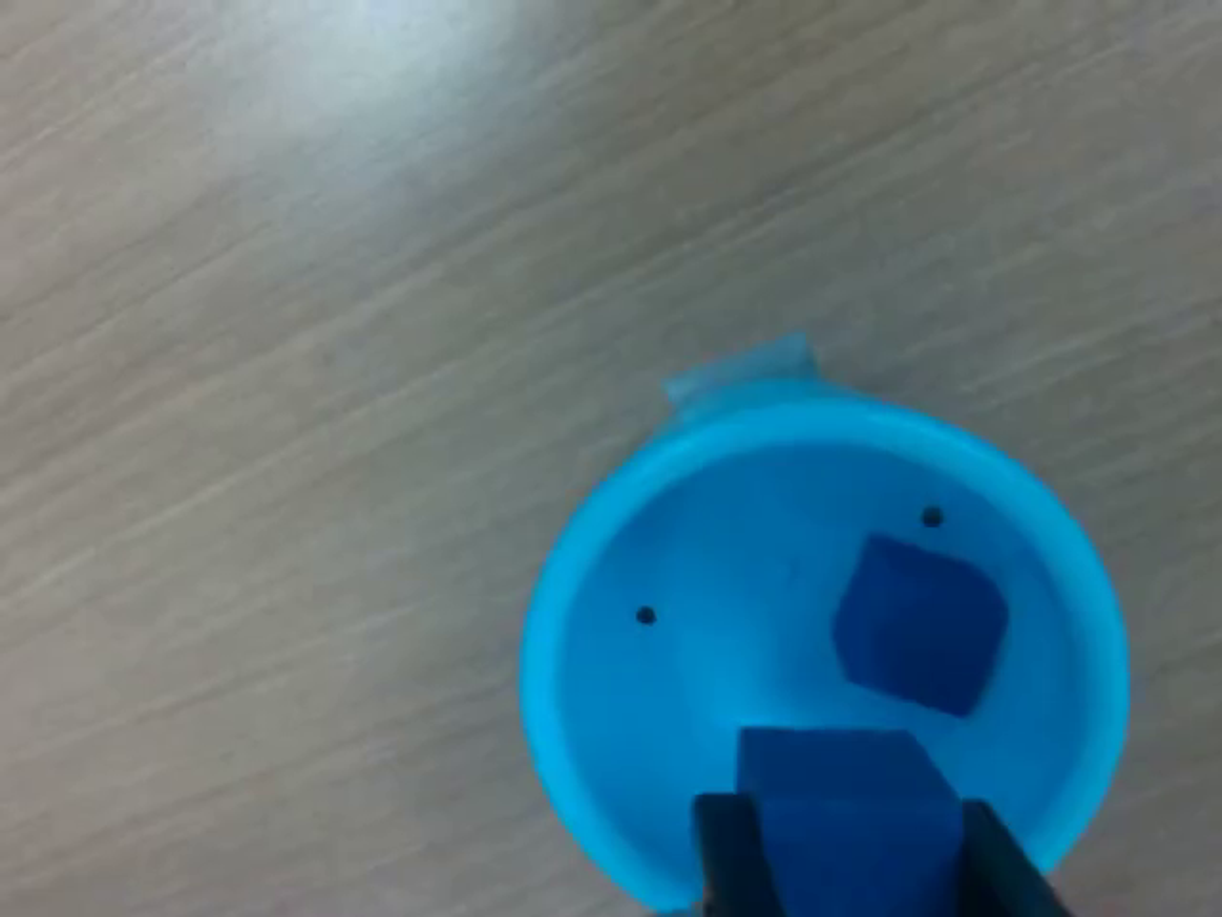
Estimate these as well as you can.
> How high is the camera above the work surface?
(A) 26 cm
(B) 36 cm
(A) 26 cm
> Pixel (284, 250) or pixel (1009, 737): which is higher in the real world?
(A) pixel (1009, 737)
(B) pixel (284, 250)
(A) pixel (1009, 737)
